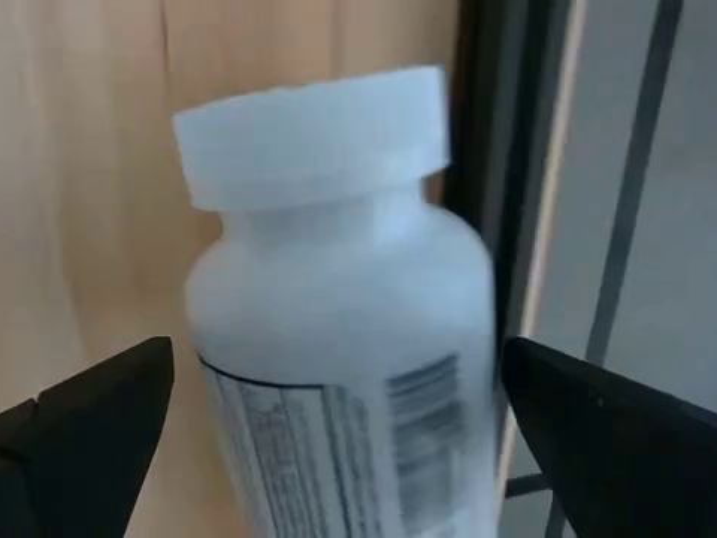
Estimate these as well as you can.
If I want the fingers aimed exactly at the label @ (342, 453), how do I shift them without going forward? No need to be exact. Left by 0.00 m, down by 0.01 m
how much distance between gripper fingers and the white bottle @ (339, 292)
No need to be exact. Around 0.03 m
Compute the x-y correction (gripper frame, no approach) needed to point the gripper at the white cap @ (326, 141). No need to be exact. Left by 0.01 m, up by 0.05 m
